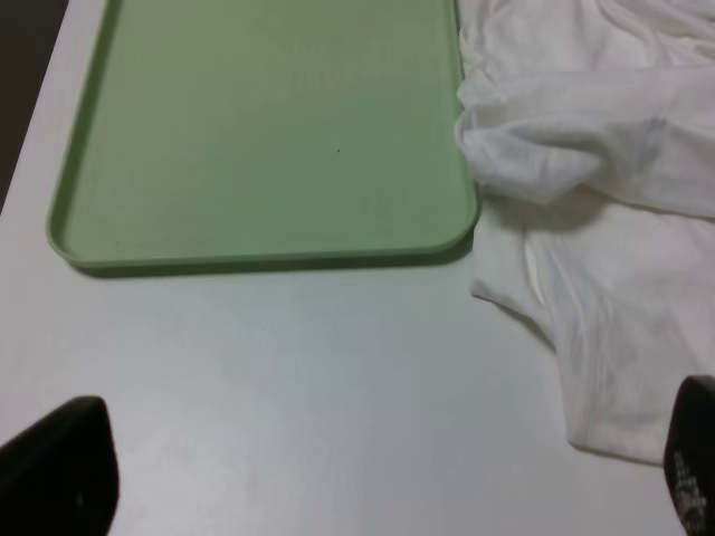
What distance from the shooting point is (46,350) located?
336 millimetres

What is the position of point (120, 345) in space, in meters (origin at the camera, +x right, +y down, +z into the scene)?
(-0.116, 0.040, 0.335)

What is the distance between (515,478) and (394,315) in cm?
9.3

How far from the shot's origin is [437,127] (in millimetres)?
386

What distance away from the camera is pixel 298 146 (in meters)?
0.38

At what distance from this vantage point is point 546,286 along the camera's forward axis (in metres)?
0.34

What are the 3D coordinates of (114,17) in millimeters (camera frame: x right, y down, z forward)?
(-162, -166, 460)

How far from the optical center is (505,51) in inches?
16.09

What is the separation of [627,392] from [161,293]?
0.755ft

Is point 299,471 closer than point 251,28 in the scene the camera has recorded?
Yes

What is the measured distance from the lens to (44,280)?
35.6cm

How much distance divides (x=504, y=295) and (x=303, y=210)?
0.11 m

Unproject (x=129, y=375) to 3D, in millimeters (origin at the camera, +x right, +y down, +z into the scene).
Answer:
(-109, 53, 327)

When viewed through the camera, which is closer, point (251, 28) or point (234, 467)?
point (234, 467)

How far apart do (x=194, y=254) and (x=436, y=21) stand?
209mm

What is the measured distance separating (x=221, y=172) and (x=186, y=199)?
0.081 feet

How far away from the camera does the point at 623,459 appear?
0.985ft

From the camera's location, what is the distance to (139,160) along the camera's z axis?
0.39 metres

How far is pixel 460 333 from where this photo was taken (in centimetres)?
33.2

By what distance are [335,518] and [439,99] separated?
0.24 meters
